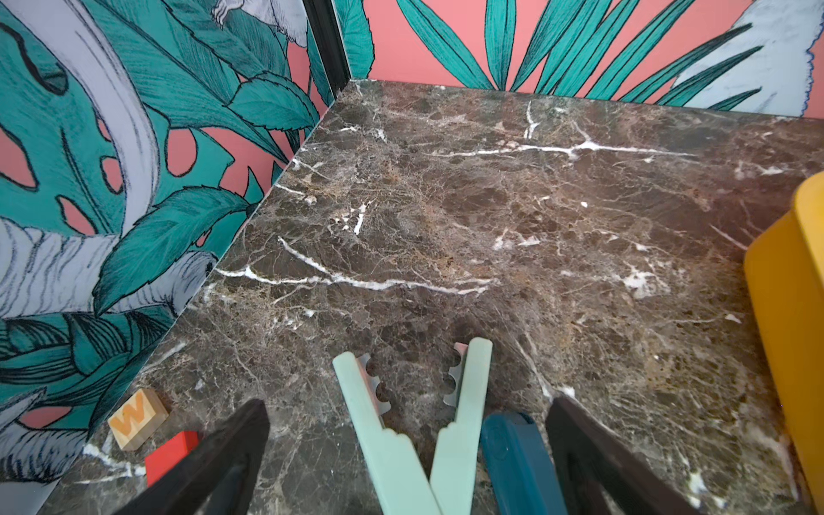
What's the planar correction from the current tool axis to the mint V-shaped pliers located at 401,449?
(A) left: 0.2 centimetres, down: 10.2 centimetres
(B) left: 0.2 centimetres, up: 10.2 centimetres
A

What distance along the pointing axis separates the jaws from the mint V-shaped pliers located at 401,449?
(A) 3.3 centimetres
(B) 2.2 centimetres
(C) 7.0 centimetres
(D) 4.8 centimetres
D

